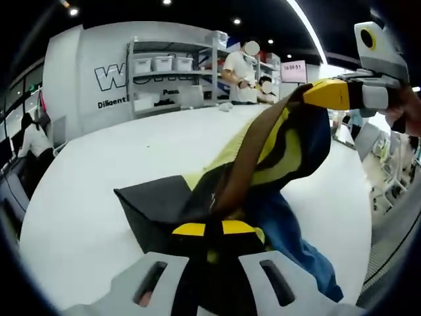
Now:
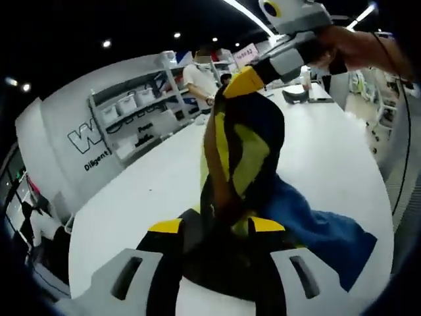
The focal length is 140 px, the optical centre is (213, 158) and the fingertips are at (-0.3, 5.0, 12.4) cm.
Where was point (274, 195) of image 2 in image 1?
[267, 204]
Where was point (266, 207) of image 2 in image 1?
[257, 213]
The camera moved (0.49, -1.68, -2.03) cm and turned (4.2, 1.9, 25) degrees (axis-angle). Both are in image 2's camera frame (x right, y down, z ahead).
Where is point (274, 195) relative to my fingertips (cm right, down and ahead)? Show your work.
Match in image 1: (267, 204)
Lens distortion: too large to triangulate
Estimated depth ≈ 17.3 cm
Right of the camera ≈ 8.3 cm
Down from the camera ≈ 5.1 cm
From the fingertips = (right, down, depth) − fingertips = (8.3, 5.1, 17.3) − (-0.3, 5.0, 12.4) = (8.6, 0.1, 4.9) cm
Would closing now pinch that exact spot? no
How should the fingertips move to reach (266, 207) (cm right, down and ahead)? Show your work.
Match in image 1: (257, 213)
Lens distortion: small
Corrected for the turn = (257, 213) rotated by (-4.2, -1.9, -25) degrees = (275, 201)
Disparity in x = 275 − 266 = 9 px, too small to triangulate
Estimated depth ≈ 16.1 cm
Right of the camera ≈ 6.8 cm
Down from the camera ≈ 6.3 cm
From the fingertips = (right, down, depth) − fingertips = (6.8, 6.3, 16.1) − (-0.3, 5.0, 12.4) = (7.1, 1.3, 3.7) cm
Would closing now pinch that exact spot? no
